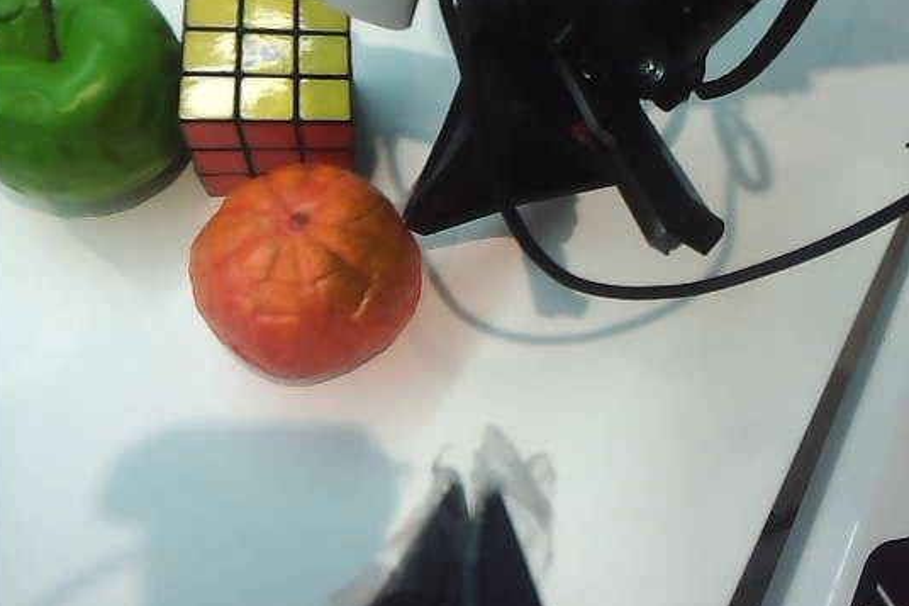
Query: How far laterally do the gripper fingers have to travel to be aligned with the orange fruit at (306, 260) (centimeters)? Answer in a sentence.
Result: In the left-right direction, the orange fruit at (306, 260) is displaced from the claw by 6.5 cm to the left.
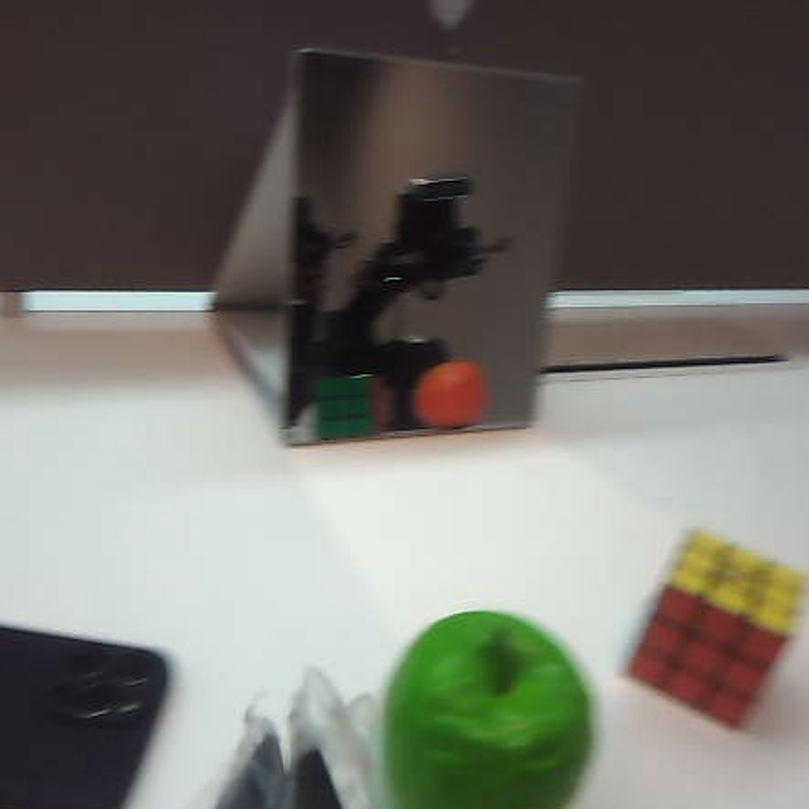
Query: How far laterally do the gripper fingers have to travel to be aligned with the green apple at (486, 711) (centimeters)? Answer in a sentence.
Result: In the left-right direction, the green apple at (486, 711) is displaced from the claw by 4.8 cm to the right.
